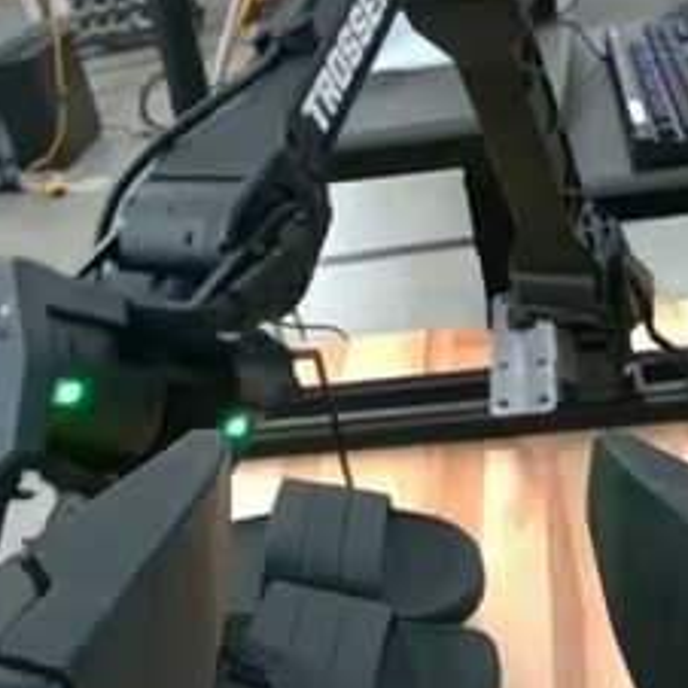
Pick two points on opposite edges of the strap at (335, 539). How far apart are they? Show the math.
Physical size ≈ 6.5 cm
Edges: (269, 532), (384, 545)
Size in the image = √((384 - 269)² + (545 - 532)²) = 116 px
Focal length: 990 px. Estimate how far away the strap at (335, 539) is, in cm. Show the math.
Distance = focal length · physical size / size in the image = 990 · 6.5 / 116 = 55.5 cm
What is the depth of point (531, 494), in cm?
70.5
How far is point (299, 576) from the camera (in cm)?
54.1
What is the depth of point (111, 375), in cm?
32.6
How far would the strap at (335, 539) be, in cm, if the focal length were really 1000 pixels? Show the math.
Distance = focal length · physical size / size in the image = 1000 · 6.5 / 116 = 56.0 cm
